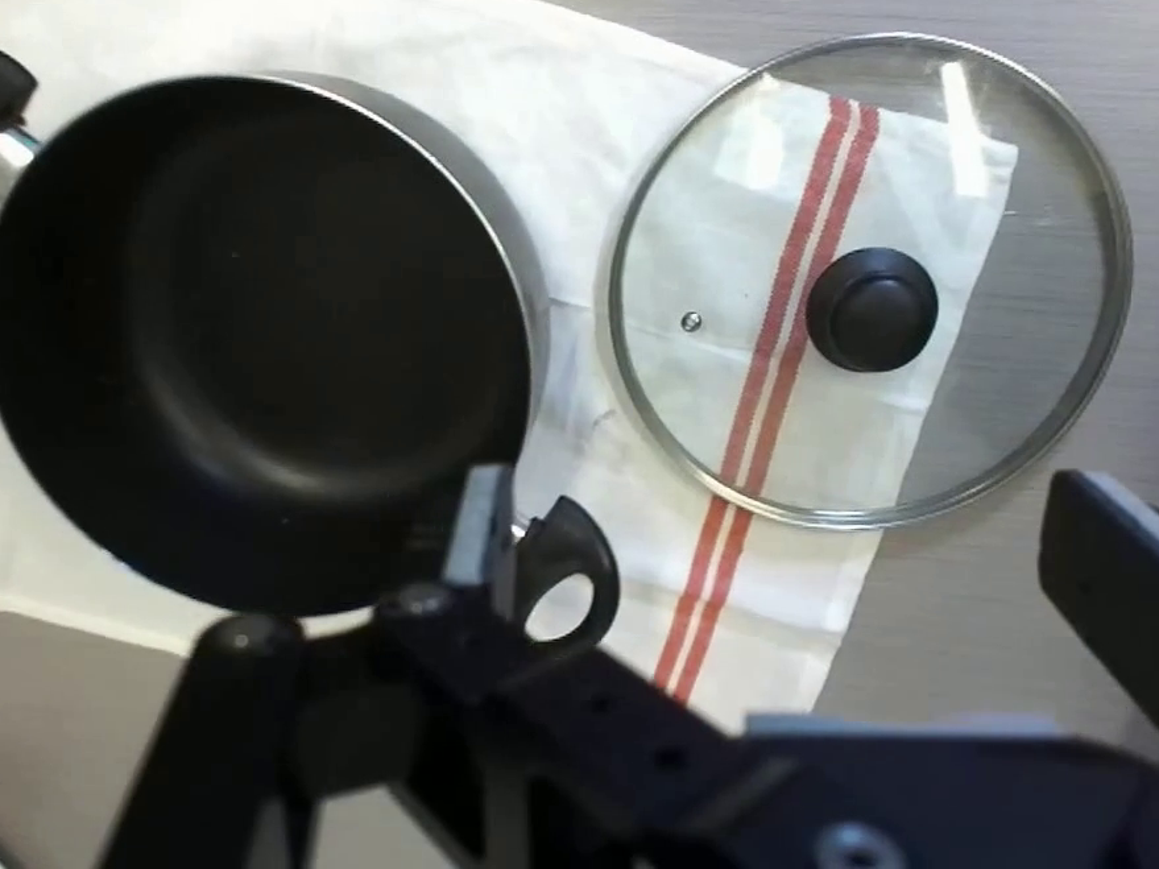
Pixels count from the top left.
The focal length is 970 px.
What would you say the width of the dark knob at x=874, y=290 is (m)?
0.057 m
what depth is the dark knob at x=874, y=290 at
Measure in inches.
16.9 in
